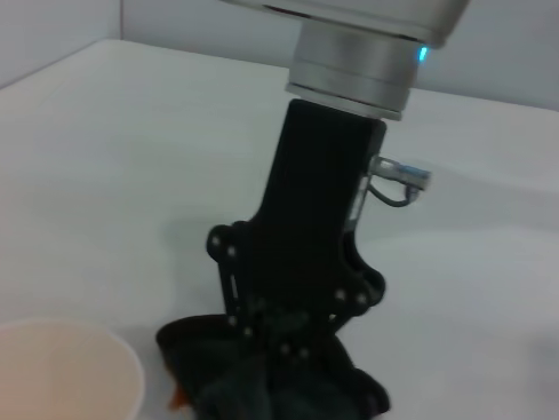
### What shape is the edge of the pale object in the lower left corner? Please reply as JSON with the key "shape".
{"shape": "rounded"}

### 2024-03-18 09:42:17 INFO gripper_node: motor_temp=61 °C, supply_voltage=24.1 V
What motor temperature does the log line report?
The log line reports a motor temperature of 61 °C.

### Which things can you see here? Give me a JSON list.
["robot arm", "black gripper", "cable connector", "small blue light", "white surface", "dark object at the gripper", "pale rounded object"]

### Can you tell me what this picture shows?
A robot arm with a black gripper reaches down over a white surface, with a dark object at its fingers and a pale rounded object in the lower left corner.

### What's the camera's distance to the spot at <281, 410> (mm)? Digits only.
322

